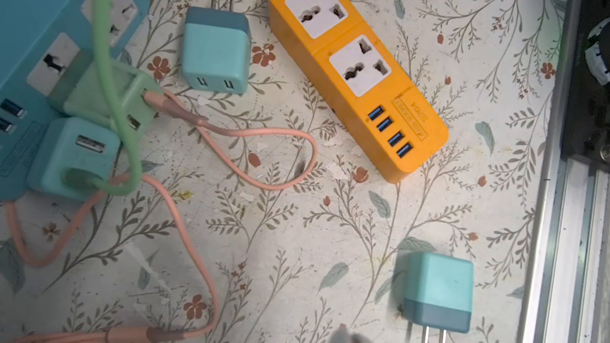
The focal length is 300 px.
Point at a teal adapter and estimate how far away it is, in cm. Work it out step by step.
Pixel: (440, 277)
Endpoints: (403, 300), (472, 306)
Apparent size = sqrt((472 - 403)^2 + (306 - 300)^2) = 69 px
Real size ≈ 4.5 cm
Distance from the camera = focal length * real size / apparent size = 300 * 4.5 / 69 = 19.6 cm
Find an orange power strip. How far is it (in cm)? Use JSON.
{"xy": [380, 106], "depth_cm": 21.2}
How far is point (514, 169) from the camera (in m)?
0.254
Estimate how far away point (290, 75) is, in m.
0.236
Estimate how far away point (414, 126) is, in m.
0.213
